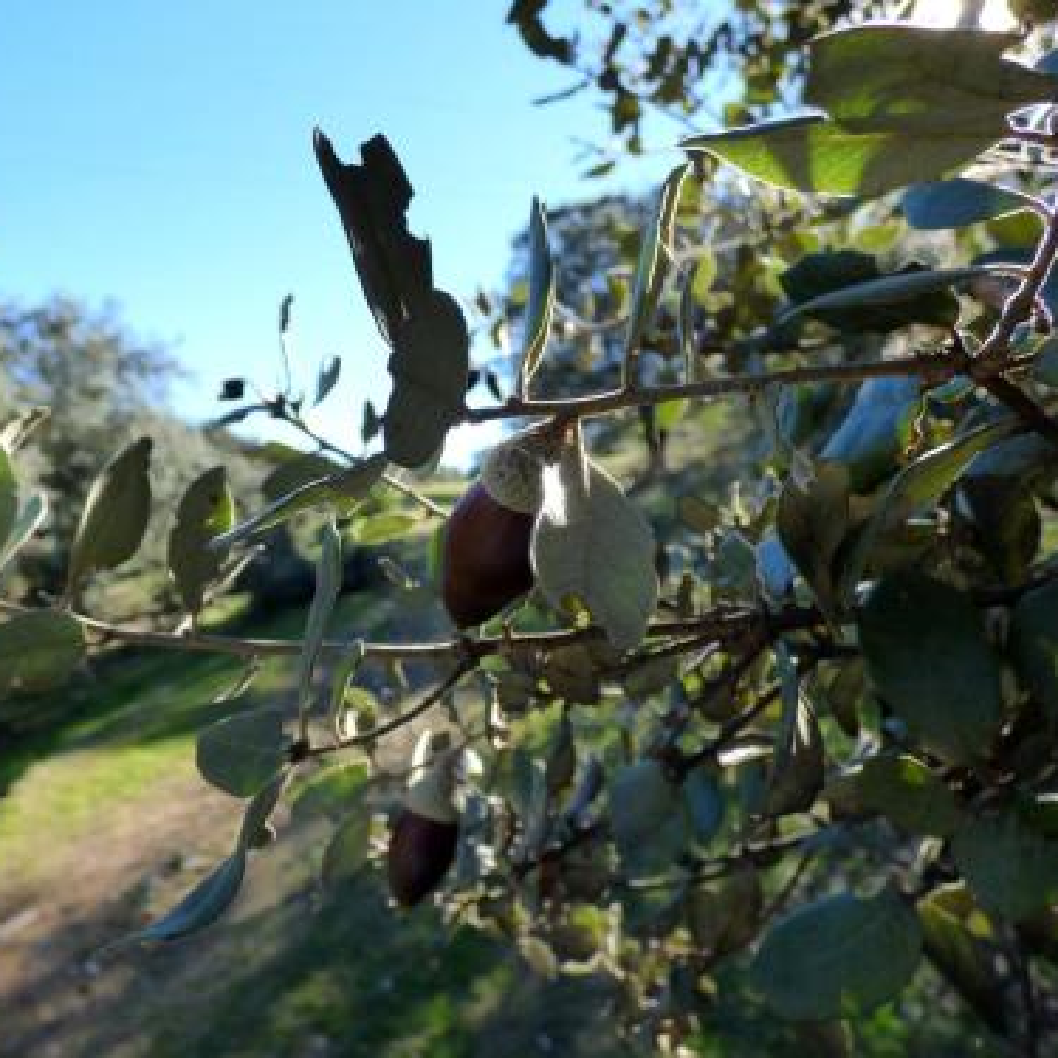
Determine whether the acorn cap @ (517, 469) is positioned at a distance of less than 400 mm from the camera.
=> Yep
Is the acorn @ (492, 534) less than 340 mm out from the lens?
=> Yep
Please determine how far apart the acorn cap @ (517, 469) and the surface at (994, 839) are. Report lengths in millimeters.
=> 107 mm
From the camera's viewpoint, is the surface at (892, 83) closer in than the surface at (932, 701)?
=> Yep
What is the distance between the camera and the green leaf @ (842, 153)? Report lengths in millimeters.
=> 162 mm
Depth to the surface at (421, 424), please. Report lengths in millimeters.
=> 163 mm
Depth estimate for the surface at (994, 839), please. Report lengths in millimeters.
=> 226 mm
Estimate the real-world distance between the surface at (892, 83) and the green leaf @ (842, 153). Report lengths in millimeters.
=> 12 mm
